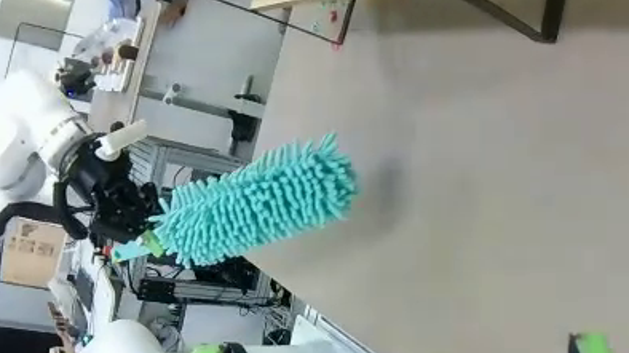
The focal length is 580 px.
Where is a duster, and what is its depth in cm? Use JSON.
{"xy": [256, 202], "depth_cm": 66.9}
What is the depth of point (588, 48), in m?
0.519
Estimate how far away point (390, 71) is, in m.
0.762
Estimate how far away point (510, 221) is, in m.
0.566
